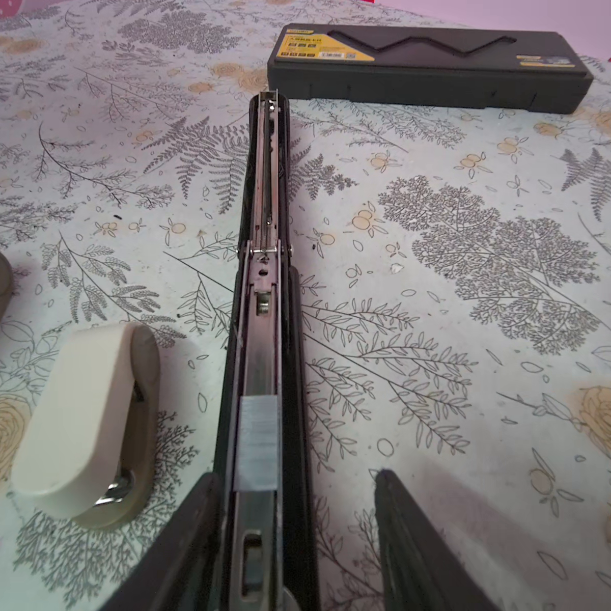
**Relative to the camera, where is the stapler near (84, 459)? Axes are x forward, y left, z up; units are centimetres.**
9.4, 5.9, -4.2

**how far is the yellow label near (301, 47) from the camera along each axis (x forward, y left, z up)? give three numbers in centimetres.**
28.9, -0.4, 19.7

